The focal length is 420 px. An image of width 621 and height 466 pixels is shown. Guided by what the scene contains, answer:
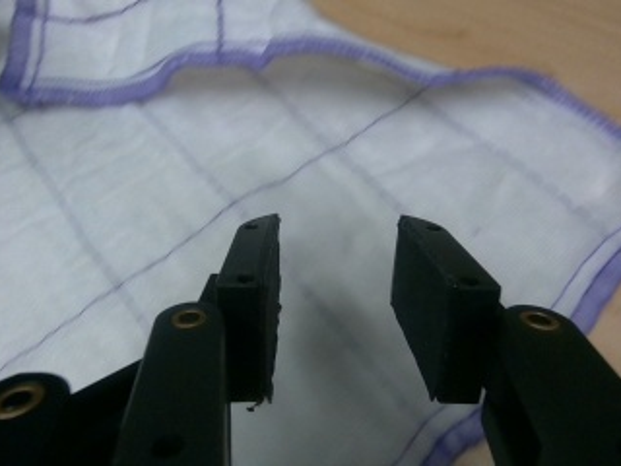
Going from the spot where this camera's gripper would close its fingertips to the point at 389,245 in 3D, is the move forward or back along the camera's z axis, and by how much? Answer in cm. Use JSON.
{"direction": "forward", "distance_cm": 2.9}

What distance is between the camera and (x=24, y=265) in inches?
5.37

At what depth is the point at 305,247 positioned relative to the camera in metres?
0.141

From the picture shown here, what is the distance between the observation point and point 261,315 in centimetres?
7.2

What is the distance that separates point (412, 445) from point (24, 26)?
9.66 inches

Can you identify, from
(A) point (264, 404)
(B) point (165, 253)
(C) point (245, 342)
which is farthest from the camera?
(B) point (165, 253)

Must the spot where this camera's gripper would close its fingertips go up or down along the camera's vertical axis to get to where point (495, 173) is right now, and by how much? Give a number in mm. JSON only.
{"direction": "up", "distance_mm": 30}

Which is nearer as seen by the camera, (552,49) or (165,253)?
(165,253)

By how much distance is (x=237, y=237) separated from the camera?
0.089 meters

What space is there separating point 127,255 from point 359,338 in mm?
81

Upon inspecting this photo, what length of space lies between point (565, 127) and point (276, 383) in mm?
146

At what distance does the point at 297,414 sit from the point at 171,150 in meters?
0.107

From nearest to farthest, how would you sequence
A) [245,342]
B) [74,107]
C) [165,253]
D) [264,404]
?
1. [245,342]
2. [264,404]
3. [165,253]
4. [74,107]

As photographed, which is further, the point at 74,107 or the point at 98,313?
the point at 74,107

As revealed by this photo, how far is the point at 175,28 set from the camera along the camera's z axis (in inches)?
7.80

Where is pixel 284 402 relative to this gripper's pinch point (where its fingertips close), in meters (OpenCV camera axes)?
(-0.012, 0.039, 0.004)

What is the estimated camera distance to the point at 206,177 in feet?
0.508

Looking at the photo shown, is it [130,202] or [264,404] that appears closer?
[264,404]

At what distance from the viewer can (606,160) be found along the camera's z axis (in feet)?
0.524

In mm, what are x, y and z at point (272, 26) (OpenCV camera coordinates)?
(-18, -98, 199)

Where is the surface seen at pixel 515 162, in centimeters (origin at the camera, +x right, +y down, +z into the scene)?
(7.6, -2.6, 15.9)

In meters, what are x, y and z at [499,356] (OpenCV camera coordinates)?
(0.029, 0.019, 0.065)

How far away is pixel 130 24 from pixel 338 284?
6.50 inches

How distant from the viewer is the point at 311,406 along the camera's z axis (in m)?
0.116

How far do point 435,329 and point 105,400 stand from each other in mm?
55

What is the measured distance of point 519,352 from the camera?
0.062m

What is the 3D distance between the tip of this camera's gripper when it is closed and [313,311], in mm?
23
